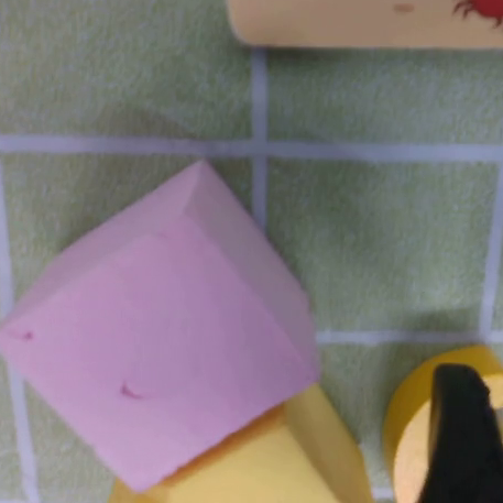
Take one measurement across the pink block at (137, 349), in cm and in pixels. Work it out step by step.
Actual size ≈ 4.6 cm
Opposite edges: (53, 406), (277, 257)
Size in pixels = √((277 − 53)² + (406 − 257)²) = 269 px
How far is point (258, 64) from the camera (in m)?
0.123
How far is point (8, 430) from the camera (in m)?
0.143
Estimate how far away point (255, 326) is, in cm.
9.9
